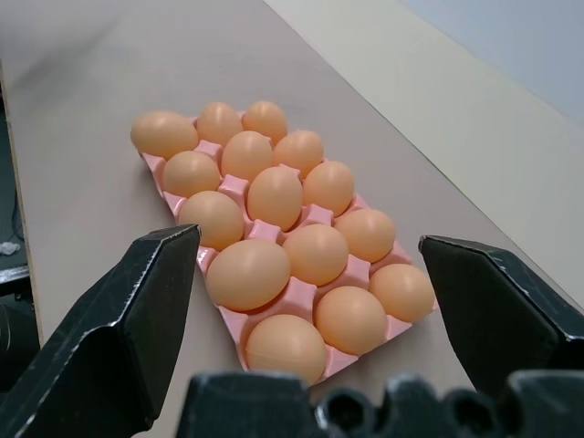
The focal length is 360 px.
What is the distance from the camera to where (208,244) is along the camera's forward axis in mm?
218

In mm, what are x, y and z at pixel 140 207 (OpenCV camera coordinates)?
(-112, -8, 273)

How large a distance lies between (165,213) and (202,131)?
73mm

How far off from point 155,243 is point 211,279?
0.131 m

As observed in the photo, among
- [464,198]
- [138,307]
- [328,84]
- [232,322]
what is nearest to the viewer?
[138,307]

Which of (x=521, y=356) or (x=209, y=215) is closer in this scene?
(x=521, y=356)

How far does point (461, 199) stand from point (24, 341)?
20.56 inches

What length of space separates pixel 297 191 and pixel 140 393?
20.2 cm

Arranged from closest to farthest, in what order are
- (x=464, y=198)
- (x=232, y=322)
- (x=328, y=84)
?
(x=232, y=322) → (x=464, y=198) → (x=328, y=84)

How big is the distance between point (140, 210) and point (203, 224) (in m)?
0.082

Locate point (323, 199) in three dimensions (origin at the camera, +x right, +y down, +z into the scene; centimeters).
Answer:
(2.6, -1.4, 26.6)

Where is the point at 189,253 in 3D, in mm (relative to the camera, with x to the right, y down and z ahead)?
(-25, 9, 90)

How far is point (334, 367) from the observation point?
0.632 feet

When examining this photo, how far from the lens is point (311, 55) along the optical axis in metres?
0.526

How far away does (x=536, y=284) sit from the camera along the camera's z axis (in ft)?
0.216

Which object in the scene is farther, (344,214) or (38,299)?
(344,214)

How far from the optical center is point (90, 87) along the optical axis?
36.1cm

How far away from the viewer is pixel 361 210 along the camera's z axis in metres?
0.257

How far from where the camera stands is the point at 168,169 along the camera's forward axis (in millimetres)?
248

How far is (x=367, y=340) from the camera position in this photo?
0.200m

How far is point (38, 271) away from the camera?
22.2cm

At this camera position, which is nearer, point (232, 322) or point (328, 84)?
point (232, 322)

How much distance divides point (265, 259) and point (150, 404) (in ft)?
0.458
